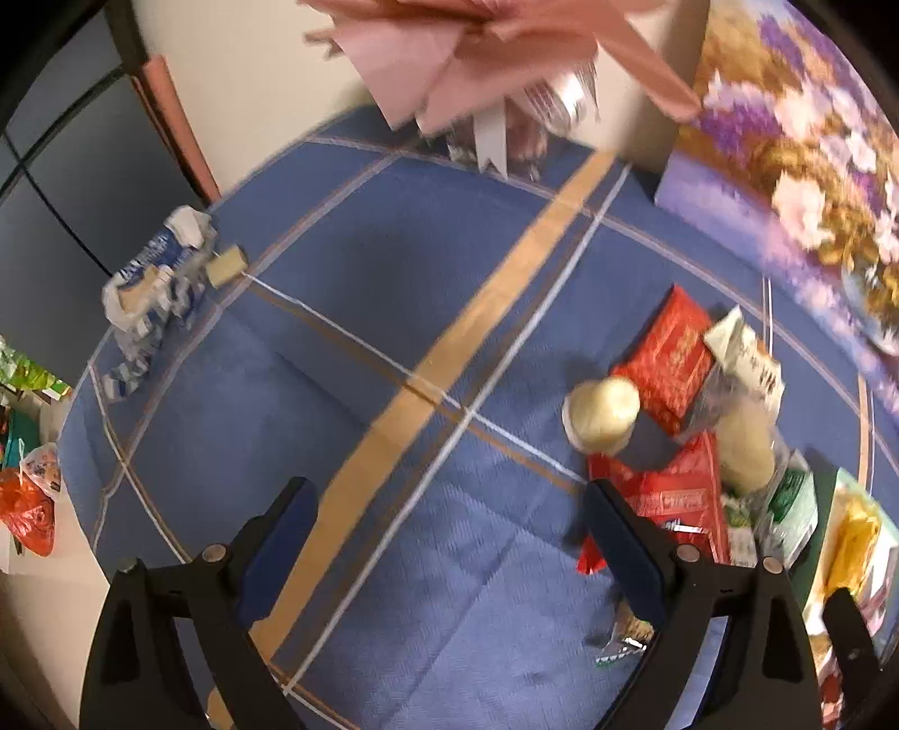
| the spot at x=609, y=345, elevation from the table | 0.0 cm |
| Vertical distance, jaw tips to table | 6.0 cm |
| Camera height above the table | 19.4 cm |
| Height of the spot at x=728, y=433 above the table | 3.4 cm |
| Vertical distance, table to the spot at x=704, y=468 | 4.6 cm |
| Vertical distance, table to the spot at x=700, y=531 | 5.6 cm |
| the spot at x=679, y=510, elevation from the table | 5.4 cm |
